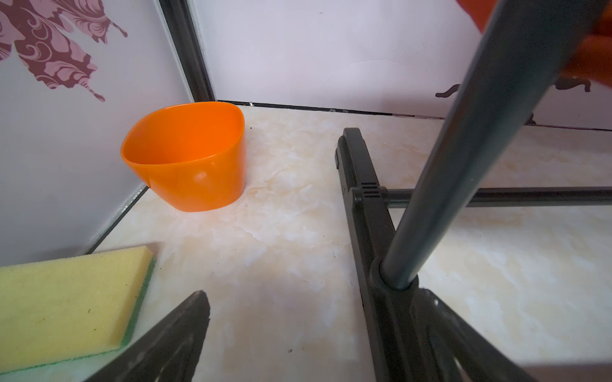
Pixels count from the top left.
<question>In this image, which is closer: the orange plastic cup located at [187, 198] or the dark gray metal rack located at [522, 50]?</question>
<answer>dark gray metal rack</answer>
